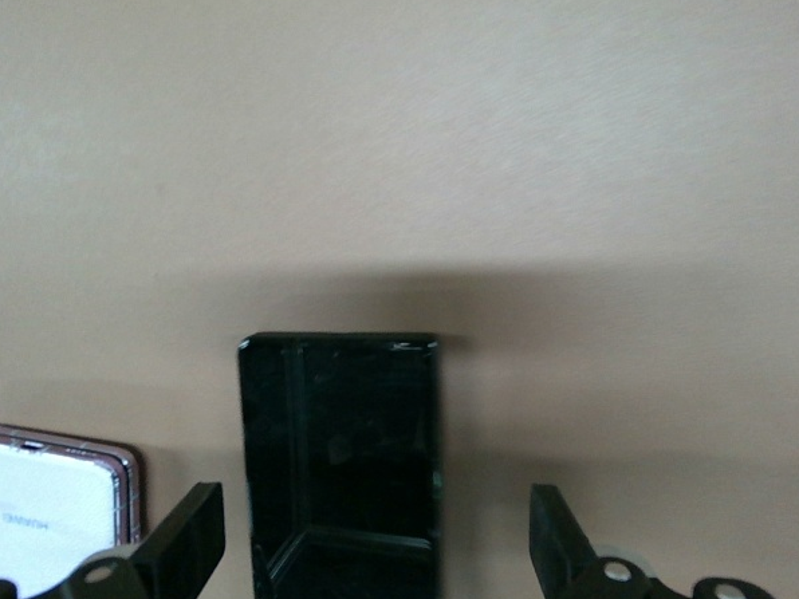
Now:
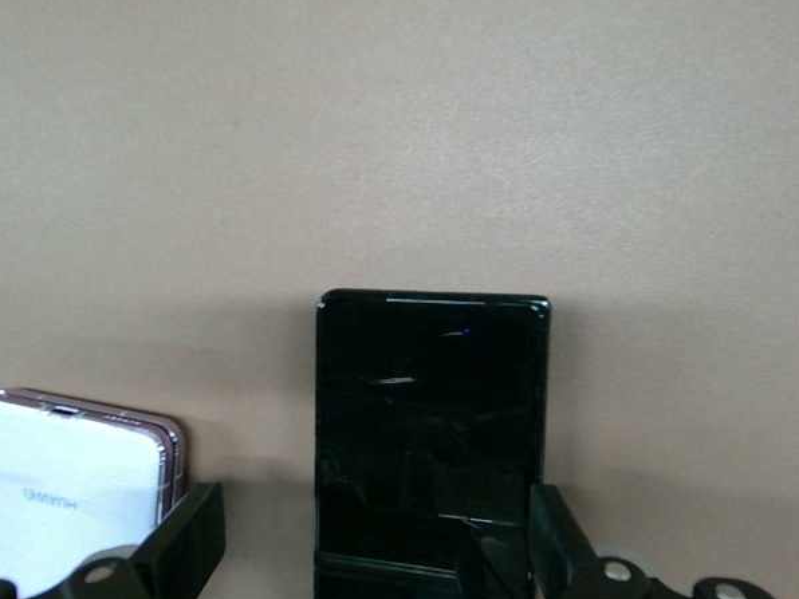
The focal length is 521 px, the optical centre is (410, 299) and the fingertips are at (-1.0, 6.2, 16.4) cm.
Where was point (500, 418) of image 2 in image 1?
[400, 443]
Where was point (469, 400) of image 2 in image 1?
[370, 429]
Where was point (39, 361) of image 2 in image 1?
[10, 400]
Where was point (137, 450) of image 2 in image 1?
[94, 479]
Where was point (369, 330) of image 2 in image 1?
[281, 370]
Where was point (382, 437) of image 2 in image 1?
[299, 462]
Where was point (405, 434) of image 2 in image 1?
[319, 459]
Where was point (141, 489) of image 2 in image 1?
[99, 512]
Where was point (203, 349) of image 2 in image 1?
[150, 386]
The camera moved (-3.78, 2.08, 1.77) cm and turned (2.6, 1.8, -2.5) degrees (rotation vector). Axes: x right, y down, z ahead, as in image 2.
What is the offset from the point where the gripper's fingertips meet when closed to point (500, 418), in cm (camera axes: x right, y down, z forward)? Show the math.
Match in image 1: (400, 443)
Lens distortion: small
Corrected for the turn = (400, 443) rotated by (-2.6, -1.8, 2.5) degrees = (376, 468)
Disparity in x = 376 - 500 = -124 px
Pixels from centre = 376 - 410 = -34 px
Depth = (focal length · move right - pixels from centre · move ahead) / disparity = (521 · (-3.78) - (-34) · 1.77) / (-124) = (-1969.38 - (-60.18)) / (-124) = -1909.2 / (-124) = 15.4 cm
Right of the camera = (x - centre x) · depth / focal length = (500 - 410) · 15.4 / 521 = 2.7 cm
Down from the camera = (y - centre y) · depth / focal length = (418 - 299) · 15.4 / 521 = 3.5 cm
Offset = (right, down, depth) - fingertips = (2.7, 3.5, 15.4) - (-1.0, 6.2, 16.4) = (3.7, -2.7, -1.0) cm
Is that point where the fingertips would close? no
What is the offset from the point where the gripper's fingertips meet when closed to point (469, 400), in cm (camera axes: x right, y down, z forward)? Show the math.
Match in image 1: (370, 429)
Lens distortion: small
Corrected for the turn = (370, 429) rotated by (-2.6, -1.8, 2.5) degrees = (347, 453)
Disparity in x = 347 - 469 = -122 px
Pixels from centre = 347 - 410 = -63 px
Depth = (focal length · move right - pixels from centre · move ahead) / disparity = (521 · (-3.78) - (-63) · 1.77) / (-122) = (-1969.38 - (-111.51)) / (-122) = -1857.87 / (-122) = 15.2 cm
Right of the camera = (x - centre x) · depth / focal length = (469 - 410) · 15.2 / 521 = 1.7 cm
Down from the camera = (y - centre y) · depth / focal length = (400 - 299) · 15.2 / 521 = 2.9 cm
Offset = (right, down, depth) - fingertips = (1.7, 2.9, 15.2) - (-1.0, 6.2, 16.4) = (2.7, -3.3, -1.2) cm
Is that point where the fingertips would close? no
